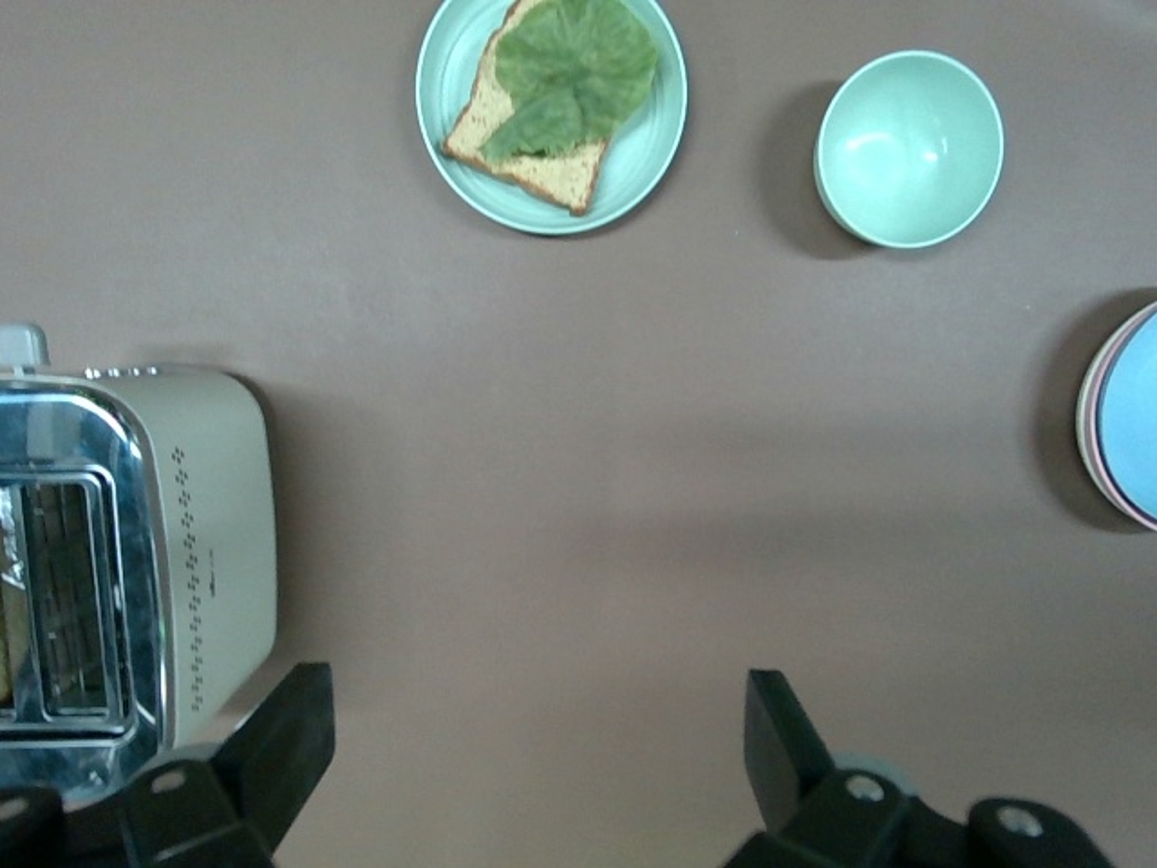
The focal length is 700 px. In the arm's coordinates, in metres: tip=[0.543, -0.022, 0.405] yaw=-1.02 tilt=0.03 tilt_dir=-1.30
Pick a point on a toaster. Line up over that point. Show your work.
Toaster: at (138, 552)
Spot straight below the gripper: (555, 470)
Error right in the picture ≈ -0.231 m
Error up in the picture ≈ -0.017 m
Picture right, in the arm's axes = (cos(yaw), sin(yaw)) = (cos(-1.02), sin(-1.02)) = (0.523, -0.852)
Picture up, in the arm's axes = (-sin(yaw), cos(yaw)) = (0.852, 0.523)
Move = error right * picture right + error up * picture up = -0.231 * (0.523, -0.852) + (-0.017) * (0.852, 0.523) = (-0.135, 0.188) m
New position = tip + move = (0.543, -0.022) + (-0.135, 0.188) = (0.408, 0.166) m
Distance to move = sqrt((-0.135)^2 + 0.188^2) = 0.231 m
Lined up already (within 0.02 m)? 0.231 >= 0.02, so no
